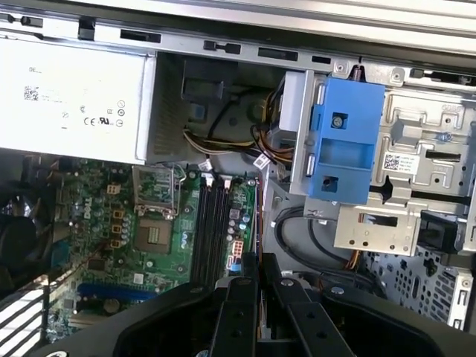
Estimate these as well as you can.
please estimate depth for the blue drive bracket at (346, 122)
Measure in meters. Roughly 0.199 meters from the viewpoint.
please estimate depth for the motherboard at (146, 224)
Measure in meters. Roughly 0.356 meters from the viewpoint.
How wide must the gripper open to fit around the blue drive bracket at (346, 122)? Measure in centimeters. About 4.1 centimeters, judging by the image.
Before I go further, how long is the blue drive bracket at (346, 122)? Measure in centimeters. It's 8.1 centimeters long.
